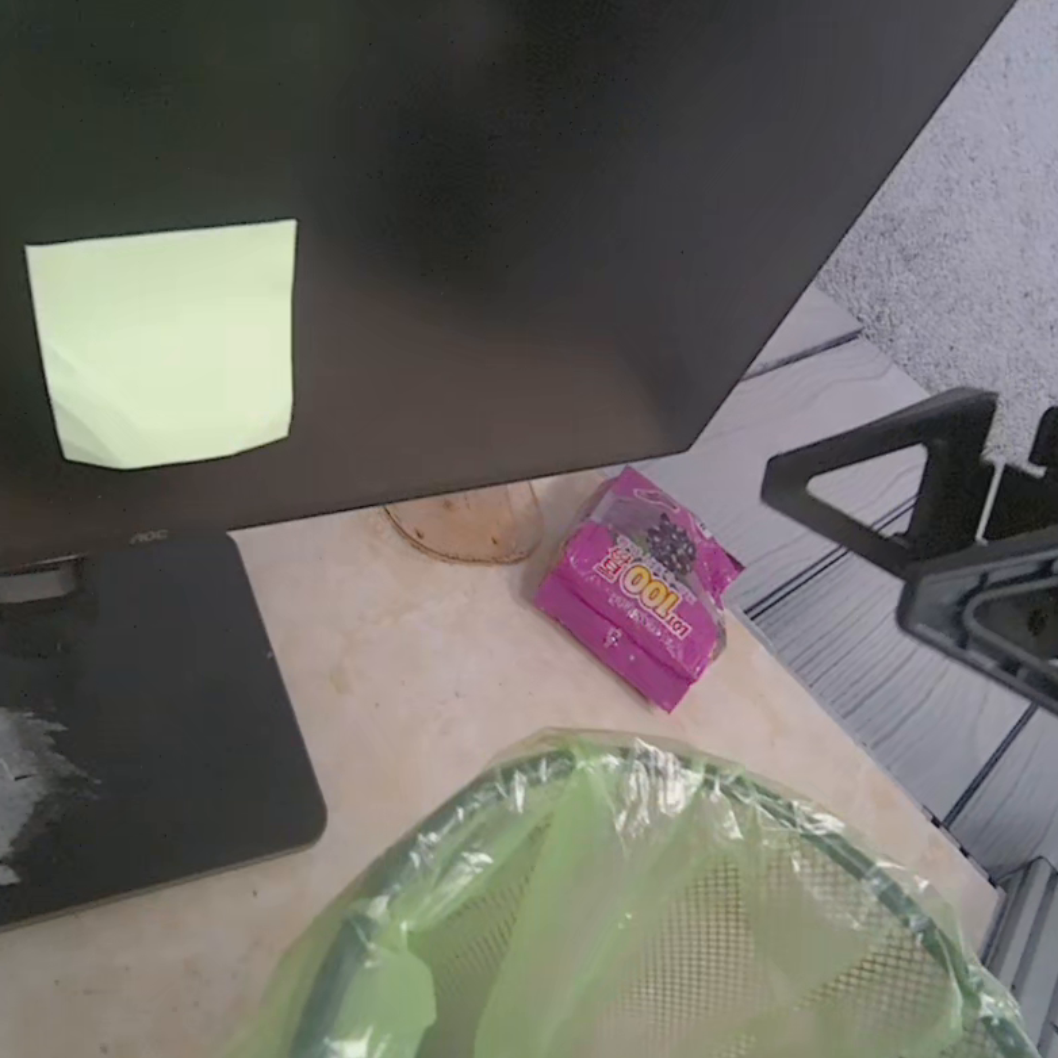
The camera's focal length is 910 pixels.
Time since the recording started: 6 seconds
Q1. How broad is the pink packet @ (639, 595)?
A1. 5.4 inches.

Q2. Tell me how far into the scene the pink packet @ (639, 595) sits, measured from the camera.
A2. 24.9 inches.

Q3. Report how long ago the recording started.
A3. The recording started 6 seconds ago.

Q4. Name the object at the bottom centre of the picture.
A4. It is a mesh bin lined with a green plastic bag.

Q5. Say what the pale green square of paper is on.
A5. The dark monitor

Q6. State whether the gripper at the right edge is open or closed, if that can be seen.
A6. Can't tell from this view

